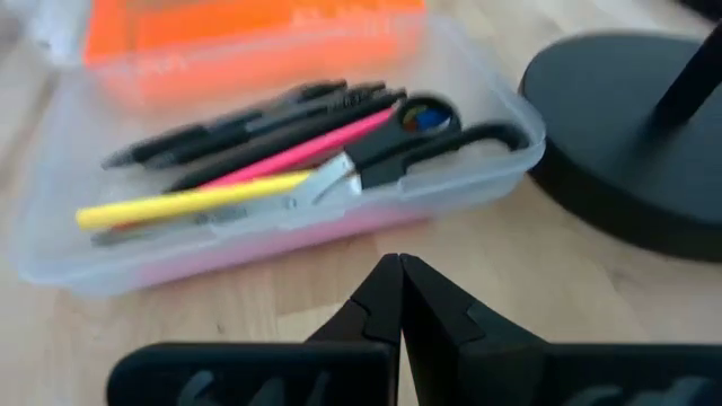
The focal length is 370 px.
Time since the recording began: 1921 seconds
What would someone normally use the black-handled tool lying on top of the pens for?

Cutting paper and similar materials

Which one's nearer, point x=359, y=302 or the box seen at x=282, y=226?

Point x=359, y=302

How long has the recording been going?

1921 seconds

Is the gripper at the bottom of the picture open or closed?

It looks closed

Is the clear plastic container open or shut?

Open

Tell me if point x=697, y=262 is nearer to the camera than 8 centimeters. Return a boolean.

False

